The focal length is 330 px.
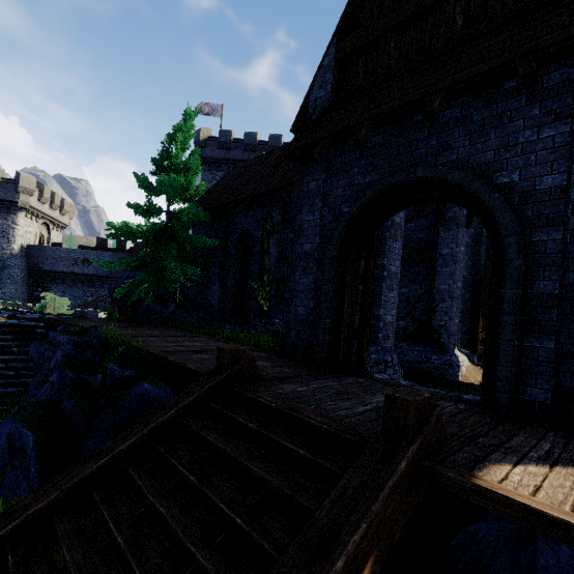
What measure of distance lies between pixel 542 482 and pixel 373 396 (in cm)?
255

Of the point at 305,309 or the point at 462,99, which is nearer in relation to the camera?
the point at 462,99

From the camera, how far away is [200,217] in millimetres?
14643

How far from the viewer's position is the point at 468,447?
3280 millimetres

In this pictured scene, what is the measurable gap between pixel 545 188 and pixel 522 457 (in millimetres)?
3624

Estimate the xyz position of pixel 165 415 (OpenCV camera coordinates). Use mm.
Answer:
(-1613, 1725, 4374)

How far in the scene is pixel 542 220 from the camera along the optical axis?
4.59 m

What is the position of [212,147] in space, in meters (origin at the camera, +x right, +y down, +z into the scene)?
(-7.47, -14.07, 34.59)

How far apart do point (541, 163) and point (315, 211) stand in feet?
14.0

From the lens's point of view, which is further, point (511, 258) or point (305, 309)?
point (305, 309)

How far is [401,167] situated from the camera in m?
6.33

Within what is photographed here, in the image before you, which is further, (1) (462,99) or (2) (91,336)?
(2) (91,336)

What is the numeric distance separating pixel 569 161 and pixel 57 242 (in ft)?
155

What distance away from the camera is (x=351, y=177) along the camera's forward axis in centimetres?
719

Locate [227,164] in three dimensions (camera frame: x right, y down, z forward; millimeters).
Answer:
(-6011, -12412, 34540)

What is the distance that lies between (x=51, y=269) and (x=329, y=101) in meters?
38.0

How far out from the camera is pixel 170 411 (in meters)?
4.43

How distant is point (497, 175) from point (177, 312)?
13634 millimetres

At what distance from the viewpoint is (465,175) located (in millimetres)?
5173

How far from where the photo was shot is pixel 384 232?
9815 millimetres

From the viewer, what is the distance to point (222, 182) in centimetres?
1870

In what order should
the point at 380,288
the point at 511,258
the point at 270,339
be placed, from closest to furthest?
the point at 511,258
the point at 380,288
the point at 270,339

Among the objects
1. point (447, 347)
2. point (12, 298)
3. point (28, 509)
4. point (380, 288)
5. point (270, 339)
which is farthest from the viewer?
point (12, 298)
